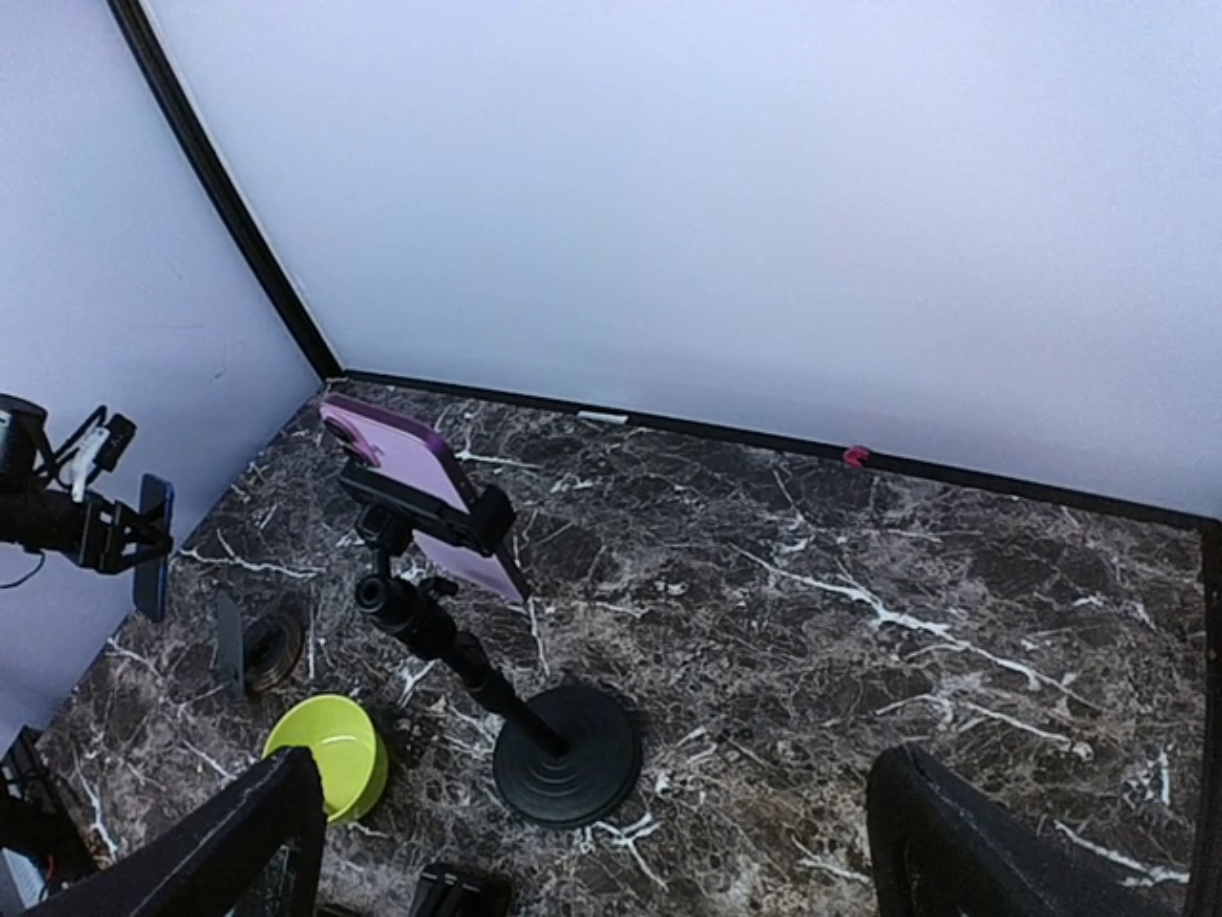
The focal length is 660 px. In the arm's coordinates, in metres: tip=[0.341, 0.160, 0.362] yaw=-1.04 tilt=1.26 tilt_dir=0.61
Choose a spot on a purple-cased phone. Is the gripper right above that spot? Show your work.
Purple-cased phone: at (401, 447)
Where the gripper would land: below the image
Gap right in the image ~ -0.091 m
Gap up in the image ~ 0.153 m
Image right, in the arm's axes = (cos(yaw), sin(yaw)) = (cos(-1.04), sin(-1.04)) = (0.506, -0.862)
Image up, in the arm's axes = (-sin(yaw), cos(yaw)) = (0.862, 0.506)
Move = gap right * image right + gap up * image up = -0.091 * (0.506, -0.862) + 0.153 * (0.862, 0.506) = (0.086, 0.156) m
New position = tip + move = (0.341, 0.160) + (0.086, 0.156) = (0.427, 0.316) m
Distance to move = sqrt(0.086**2 + 0.156**2) = 0.178 m
Lined up (within 0.02 m)? 0.178 >= 0.02, so no
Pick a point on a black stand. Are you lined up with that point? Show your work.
Black stand: at (566, 763)
Where the gripper would land: below the image
Gap right in the image ~ -0.107 m
Gap up in the image ~ 0.128 m
Image right, in the arm's axes = (cos(yaw), sin(yaw)) = (cos(-1.04), sin(-1.04)) = (0.506, -0.862)
Image up, in the arm's axes = (-sin(yaw), cos(yaw)) = (0.862, 0.506)
Move = gap right * image right + gap up * image up = -0.107 * (0.506, -0.862) + 0.128 * (0.862, 0.506) = (0.056, 0.157) m
New position = tip + move = (0.341, 0.160) + (0.056, 0.157) = (0.397, 0.317) m
Distance to move = sqrt(0.056**2 + 0.157**2) = 0.167 m
Lined up (within 0.02 m)? 0.167 >= 0.02, so no
